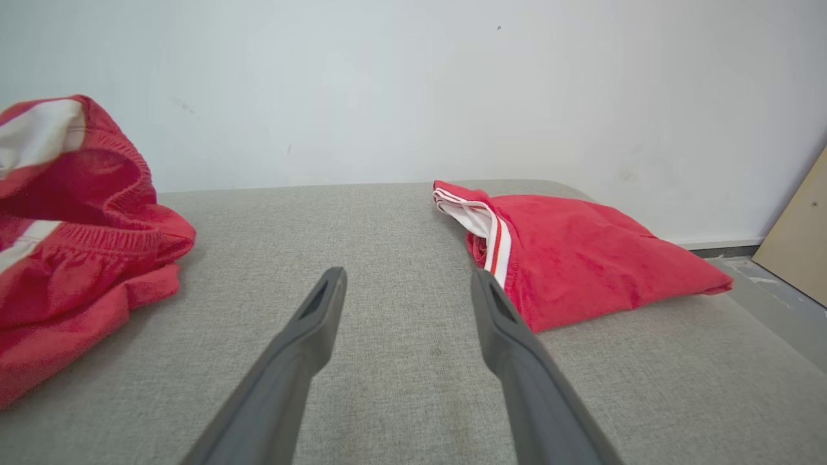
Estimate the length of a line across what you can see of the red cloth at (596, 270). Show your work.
True span: about 20.4 cm
Endpoints: (471, 254), (729, 289)
Apparent span = sqrt((729 - 471)^2 + (289 - 254)^2) = 260 px
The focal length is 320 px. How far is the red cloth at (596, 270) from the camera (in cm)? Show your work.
Depth = focal length * true span / apparent span = 320 * 20.4 / 260 = 25.1 cm
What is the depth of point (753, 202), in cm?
78.9
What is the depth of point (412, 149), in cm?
61.0
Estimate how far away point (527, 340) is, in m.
0.078
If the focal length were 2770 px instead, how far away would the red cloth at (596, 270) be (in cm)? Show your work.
Depth = focal length * true span / apparent span = 2770 * 20.4 / 260 = 217.3 cm
